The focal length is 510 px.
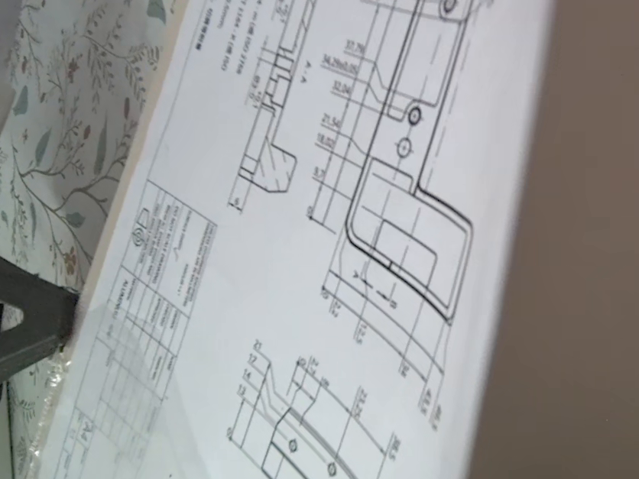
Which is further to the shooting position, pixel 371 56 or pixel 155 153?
pixel 155 153

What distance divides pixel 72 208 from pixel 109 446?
15.7cm

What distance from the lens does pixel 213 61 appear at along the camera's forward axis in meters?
0.18

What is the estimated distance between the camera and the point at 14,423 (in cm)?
38.9

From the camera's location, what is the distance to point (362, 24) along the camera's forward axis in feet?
0.41

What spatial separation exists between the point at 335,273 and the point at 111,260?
132 mm

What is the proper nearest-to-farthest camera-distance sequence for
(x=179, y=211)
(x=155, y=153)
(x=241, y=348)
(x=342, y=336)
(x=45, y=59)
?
1. (x=342, y=336)
2. (x=241, y=348)
3. (x=179, y=211)
4. (x=155, y=153)
5. (x=45, y=59)

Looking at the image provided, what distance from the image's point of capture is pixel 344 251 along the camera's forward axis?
0.414ft

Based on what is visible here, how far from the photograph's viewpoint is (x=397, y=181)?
114 millimetres

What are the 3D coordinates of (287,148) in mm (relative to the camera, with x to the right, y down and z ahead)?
(-7, -23, 145)

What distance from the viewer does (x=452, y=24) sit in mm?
106

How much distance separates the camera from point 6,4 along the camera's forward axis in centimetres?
49.6

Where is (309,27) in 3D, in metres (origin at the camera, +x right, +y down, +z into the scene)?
(-0.001, -0.053, 0.142)

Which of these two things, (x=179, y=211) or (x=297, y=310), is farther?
(x=179, y=211)

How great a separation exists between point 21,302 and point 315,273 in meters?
0.12

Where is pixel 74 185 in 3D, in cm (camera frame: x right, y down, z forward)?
(-13.3, -2.9, 33.1)

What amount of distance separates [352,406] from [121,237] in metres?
0.14

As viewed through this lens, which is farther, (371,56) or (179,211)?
(179,211)

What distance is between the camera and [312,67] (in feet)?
0.46

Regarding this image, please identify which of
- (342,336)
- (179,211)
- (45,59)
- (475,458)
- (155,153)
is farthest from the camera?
(45,59)

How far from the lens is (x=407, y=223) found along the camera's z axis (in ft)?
0.37

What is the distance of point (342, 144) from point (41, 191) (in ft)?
0.99

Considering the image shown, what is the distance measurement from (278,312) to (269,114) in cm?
5.3
